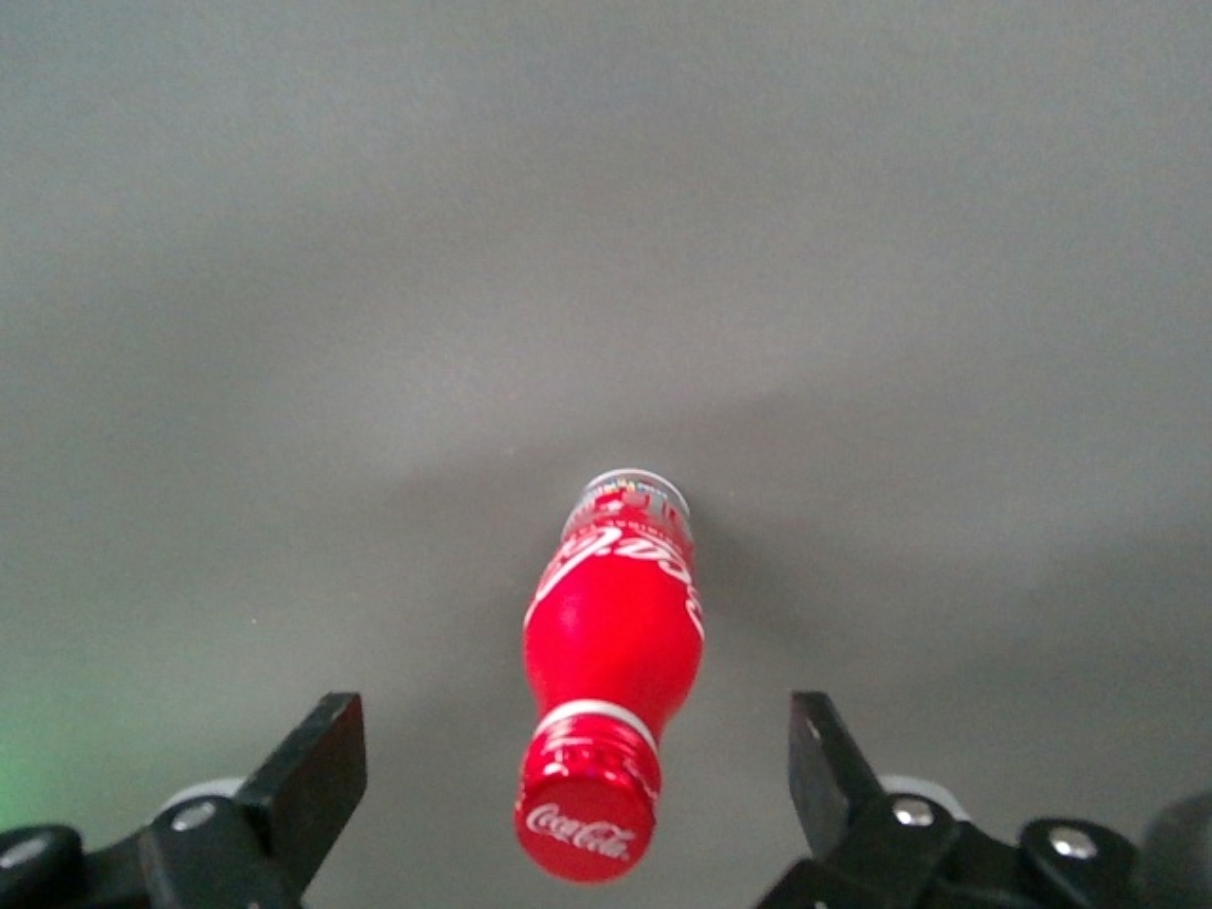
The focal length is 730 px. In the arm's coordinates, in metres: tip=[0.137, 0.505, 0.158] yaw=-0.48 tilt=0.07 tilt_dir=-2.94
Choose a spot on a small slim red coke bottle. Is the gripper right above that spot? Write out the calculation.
Small slim red coke bottle: pixel (612, 629)
Spot straight below the gripper: (569, 704)
Offset right in the image ≈ 0.008 m
Offset up in the image ≈ 0.002 m
Image right, in the arm's axes = (cos(yaw), sin(yaw)) = (cos(-0.48), sin(-0.48)) = (0.887, -0.462)
Image up, in the arm's axes = (-sin(yaw), cos(yaw)) = (0.462, 0.887)
Move = offset right * image right + offset up * image up = 0.008 * (0.887, -0.462) + 0.002 * (0.462, 0.887) = (0.008, -0.002) m
New position = tip + move = (0.137, 0.505) + (0.008, -0.002) = (0.145, 0.503) m
Distance to move = sqrt(0.008^2 + (-0.002)^2) = 0.008 m
Lined up (within 0.02 m)? 0.008 < 0.02, so yes
